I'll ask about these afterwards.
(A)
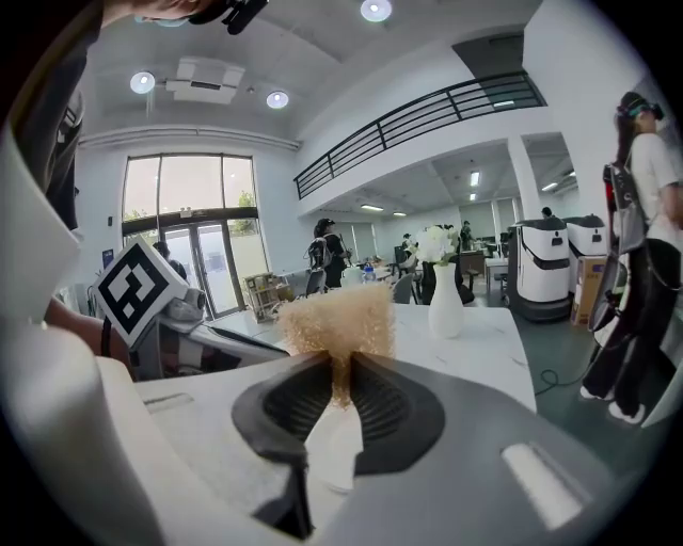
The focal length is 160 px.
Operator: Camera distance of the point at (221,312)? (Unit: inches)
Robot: 131.1
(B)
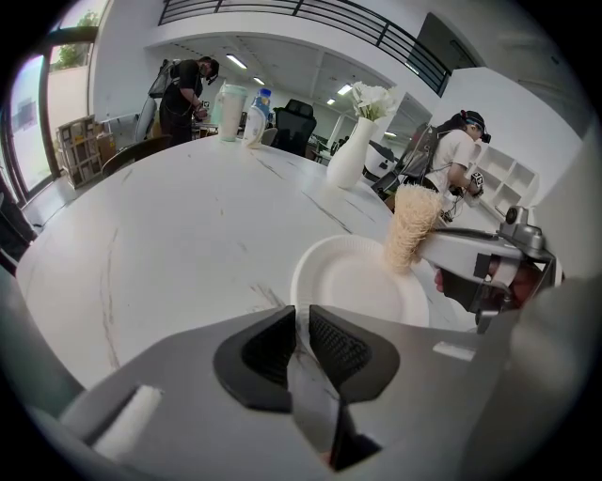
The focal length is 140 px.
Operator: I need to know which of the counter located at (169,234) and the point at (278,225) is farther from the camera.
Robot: point at (278,225)
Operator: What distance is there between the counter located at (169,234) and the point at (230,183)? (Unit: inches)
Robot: 5.5
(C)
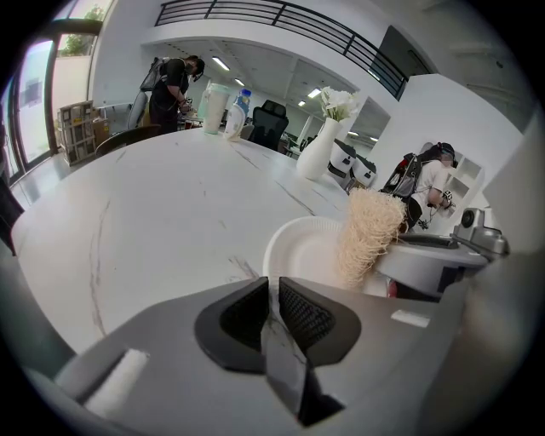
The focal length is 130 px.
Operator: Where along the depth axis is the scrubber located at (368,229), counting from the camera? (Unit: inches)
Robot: 2.9
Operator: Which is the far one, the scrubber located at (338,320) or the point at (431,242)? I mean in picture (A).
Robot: point at (431,242)
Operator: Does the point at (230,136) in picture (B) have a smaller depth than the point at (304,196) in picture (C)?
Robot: nope
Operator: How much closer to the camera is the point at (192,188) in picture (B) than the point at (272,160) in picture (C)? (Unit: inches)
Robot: 9.7
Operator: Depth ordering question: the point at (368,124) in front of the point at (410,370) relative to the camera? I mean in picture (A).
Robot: nope
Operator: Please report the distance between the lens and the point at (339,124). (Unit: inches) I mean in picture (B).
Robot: 165.4
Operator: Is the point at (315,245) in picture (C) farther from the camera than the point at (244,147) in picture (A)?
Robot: nope
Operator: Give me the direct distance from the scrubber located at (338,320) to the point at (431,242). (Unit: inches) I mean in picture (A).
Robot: 14.2
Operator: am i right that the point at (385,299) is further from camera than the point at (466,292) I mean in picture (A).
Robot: nope
